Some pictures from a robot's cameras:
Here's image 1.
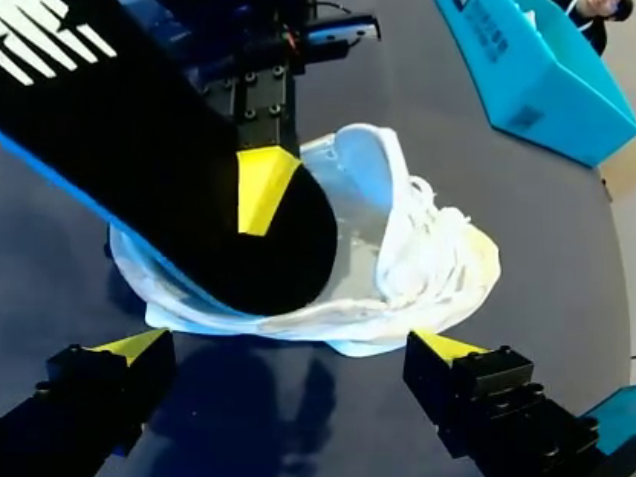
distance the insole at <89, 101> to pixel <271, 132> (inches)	3
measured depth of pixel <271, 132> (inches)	5
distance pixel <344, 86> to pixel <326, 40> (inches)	8
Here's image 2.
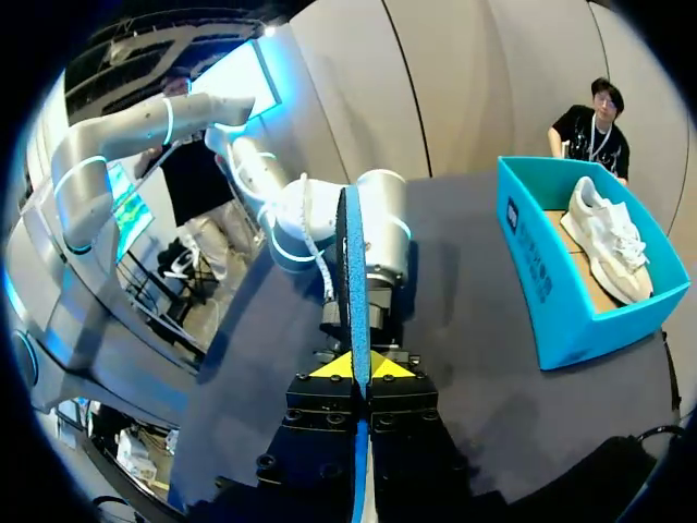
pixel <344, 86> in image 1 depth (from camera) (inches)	13
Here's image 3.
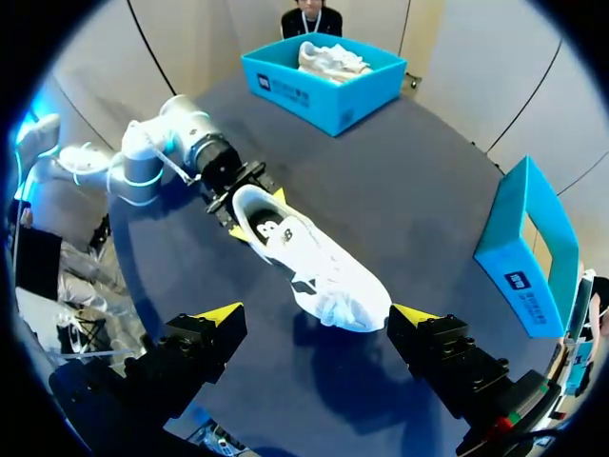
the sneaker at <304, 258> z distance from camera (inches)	10
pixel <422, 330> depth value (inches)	3
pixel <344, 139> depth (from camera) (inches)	17
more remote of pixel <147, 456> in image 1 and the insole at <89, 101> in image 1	pixel <147, 456> in image 1
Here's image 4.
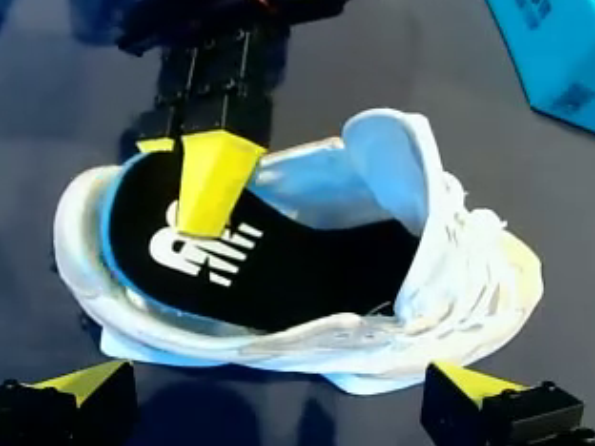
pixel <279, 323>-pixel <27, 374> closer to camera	pixel <279, 323>
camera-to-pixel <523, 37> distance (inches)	15
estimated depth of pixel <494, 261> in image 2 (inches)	15
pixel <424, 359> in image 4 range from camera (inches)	8
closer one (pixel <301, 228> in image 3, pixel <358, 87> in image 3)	pixel <301, 228> in image 3
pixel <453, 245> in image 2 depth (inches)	17
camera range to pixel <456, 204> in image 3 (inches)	14
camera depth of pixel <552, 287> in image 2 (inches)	8
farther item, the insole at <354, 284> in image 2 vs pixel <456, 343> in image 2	pixel <456, 343> in image 2
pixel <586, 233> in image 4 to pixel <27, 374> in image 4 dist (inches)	19
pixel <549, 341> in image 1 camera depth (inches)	12
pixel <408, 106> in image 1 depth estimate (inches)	14
